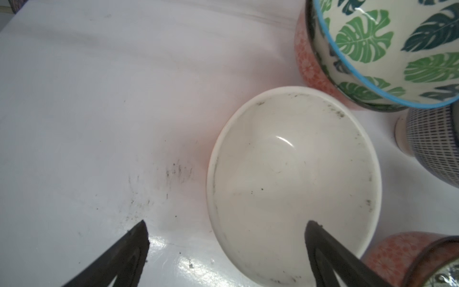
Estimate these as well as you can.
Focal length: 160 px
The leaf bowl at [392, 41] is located twenty centimetres from the end effector's fingertips.
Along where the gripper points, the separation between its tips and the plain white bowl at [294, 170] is six centimetres.
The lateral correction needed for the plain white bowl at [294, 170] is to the right.
